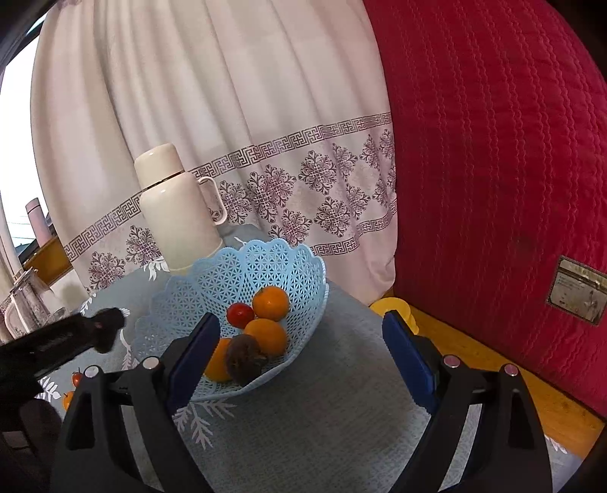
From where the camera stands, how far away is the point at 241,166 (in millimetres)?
582

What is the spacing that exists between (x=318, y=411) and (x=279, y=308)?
112mm

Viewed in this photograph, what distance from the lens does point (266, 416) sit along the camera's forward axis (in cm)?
14.6

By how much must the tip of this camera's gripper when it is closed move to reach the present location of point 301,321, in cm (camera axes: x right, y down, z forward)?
(-0.1, 3.2, 9.0)

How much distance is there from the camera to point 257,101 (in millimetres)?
604

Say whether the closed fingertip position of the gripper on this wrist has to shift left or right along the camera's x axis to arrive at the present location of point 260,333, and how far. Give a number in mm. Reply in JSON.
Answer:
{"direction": "left", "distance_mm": 36}

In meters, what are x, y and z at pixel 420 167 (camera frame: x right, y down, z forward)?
(0.486, -0.335, 0.816)

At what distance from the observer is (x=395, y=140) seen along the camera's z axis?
2.907 feet

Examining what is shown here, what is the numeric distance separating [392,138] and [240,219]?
73.3 cm

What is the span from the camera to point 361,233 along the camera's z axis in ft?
2.954

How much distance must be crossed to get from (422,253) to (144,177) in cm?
102.4

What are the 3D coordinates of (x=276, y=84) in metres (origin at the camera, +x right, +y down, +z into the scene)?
(-0.076, -0.514, 0.590)

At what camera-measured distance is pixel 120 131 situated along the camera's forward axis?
16.59 inches

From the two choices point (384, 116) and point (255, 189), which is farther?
point (384, 116)

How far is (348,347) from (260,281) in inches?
5.80

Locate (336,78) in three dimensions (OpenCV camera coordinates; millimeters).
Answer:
(128, -614, 666)

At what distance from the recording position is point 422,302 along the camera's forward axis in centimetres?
100.0

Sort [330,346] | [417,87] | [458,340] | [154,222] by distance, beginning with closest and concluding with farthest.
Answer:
1. [330,346]
2. [154,222]
3. [417,87]
4. [458,340]

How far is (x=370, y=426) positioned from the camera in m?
0.116

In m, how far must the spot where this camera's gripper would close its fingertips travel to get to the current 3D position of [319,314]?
0.038

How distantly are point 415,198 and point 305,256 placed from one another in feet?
2.729

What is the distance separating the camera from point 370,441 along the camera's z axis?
10.6 cm

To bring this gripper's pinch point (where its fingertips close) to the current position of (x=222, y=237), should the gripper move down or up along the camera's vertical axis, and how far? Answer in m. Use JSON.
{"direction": "up", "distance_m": 0.066}

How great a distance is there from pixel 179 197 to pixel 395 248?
3.079 ft

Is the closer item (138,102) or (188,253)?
(188,253)

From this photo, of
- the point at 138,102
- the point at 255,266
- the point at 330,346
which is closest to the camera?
the point at 330,346

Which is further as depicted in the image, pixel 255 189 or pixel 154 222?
pixel 255 189
